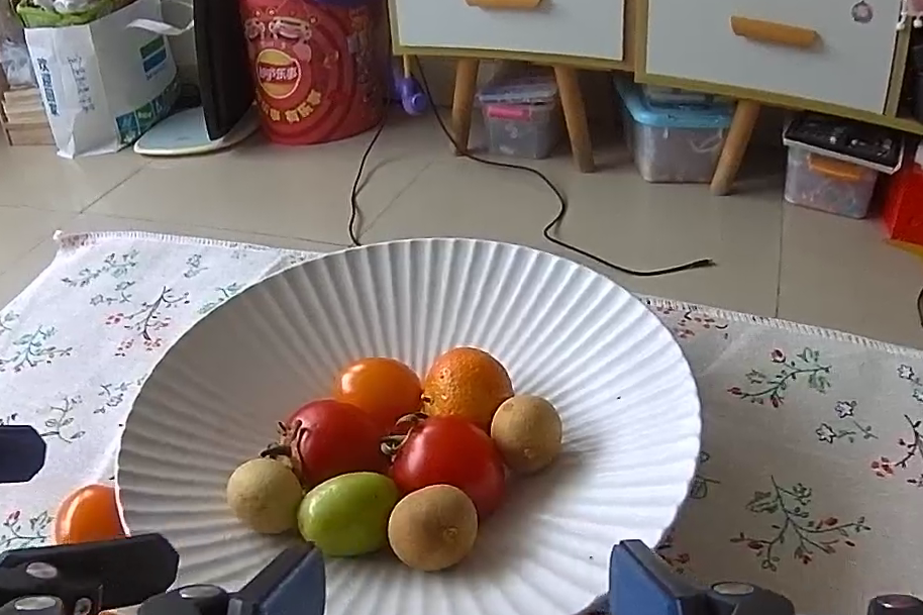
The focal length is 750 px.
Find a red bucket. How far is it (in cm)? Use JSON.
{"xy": [318, 75], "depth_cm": 122.6}
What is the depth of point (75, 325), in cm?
38.4
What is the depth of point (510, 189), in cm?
113.4
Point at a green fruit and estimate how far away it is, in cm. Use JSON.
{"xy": [340, 513], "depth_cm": 22.9}
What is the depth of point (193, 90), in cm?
150.2
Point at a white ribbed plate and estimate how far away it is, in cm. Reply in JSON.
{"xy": [571, 335], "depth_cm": 29.6}
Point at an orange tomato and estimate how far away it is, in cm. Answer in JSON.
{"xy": [88, 517], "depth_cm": 24.8}
